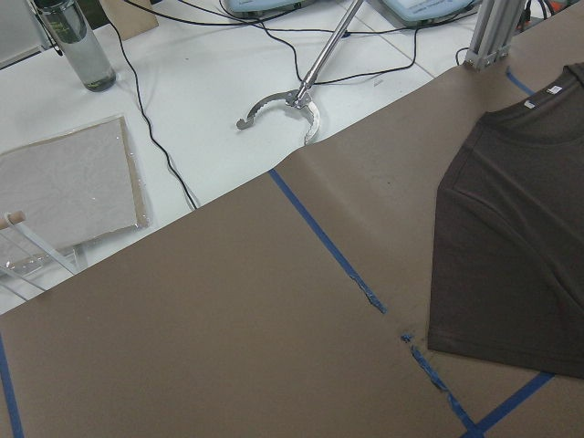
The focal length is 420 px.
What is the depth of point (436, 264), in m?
0.511
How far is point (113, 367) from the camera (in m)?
0.481
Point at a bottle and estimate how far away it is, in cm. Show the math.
Position in the image: (78, 46)
Edges: (61, 50), (93, 32)
Span in the image = sqrt((93 - 61)**2 + (50 - 32)**2) = 37 px
Physical span ~ 6.8 cm
Depth = focal length * physical span / span in the image = 420 * 6.8 / 37 = 77.2 cm
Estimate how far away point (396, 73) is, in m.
0.841
